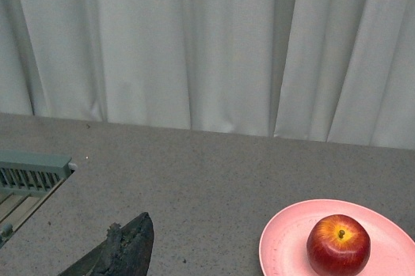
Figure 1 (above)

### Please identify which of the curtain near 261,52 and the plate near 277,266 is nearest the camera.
the plate

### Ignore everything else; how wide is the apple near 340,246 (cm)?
7.5 cm

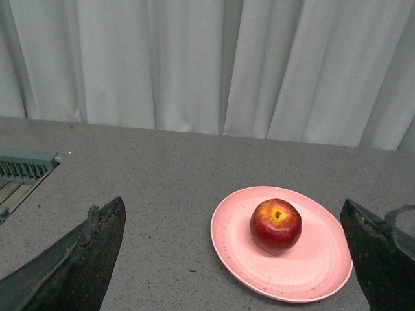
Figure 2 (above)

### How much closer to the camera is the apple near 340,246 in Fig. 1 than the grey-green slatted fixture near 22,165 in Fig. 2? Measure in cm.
22.8 cm

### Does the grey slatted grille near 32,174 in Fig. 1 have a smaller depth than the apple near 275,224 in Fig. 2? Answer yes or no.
no

